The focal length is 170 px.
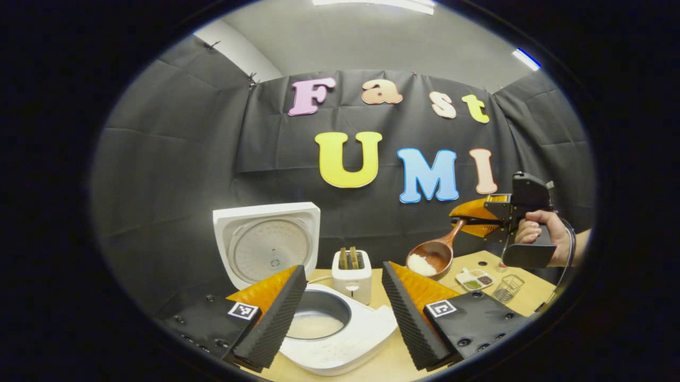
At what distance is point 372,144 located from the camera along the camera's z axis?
84.7cm

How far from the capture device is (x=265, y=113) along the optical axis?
0.891 meters

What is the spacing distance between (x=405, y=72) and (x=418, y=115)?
1.403ft

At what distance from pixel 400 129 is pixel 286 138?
2.113 feet

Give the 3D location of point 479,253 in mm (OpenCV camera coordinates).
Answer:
(856, 421, 727)

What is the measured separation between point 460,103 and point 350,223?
115.7 centimetres

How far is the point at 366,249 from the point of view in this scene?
0.855m

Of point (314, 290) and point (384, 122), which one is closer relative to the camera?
point (314, 290)

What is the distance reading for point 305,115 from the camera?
881mm

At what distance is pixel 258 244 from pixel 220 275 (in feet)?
2.243

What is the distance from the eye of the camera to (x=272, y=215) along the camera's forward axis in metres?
0.332

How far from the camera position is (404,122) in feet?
2.731

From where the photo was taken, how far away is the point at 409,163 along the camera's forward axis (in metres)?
0.826

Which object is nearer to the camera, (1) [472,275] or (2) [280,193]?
(1) [472,275]

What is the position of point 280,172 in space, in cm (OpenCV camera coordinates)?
(-33.1, -13.3, 87.2)

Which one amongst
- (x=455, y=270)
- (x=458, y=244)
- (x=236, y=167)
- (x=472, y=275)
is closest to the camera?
(x=472, y=275)

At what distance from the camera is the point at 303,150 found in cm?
87.3

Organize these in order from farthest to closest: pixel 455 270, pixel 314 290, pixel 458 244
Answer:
pixel 458 244 > pixel 455 270 > pixel 314 290

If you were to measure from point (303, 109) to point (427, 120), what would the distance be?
2.448ft

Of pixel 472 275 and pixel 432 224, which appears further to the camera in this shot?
pixel 432 224

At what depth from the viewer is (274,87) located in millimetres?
901

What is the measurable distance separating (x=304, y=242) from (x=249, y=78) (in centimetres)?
138.4

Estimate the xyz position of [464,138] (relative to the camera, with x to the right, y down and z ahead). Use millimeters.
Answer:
(755, -387, 786)
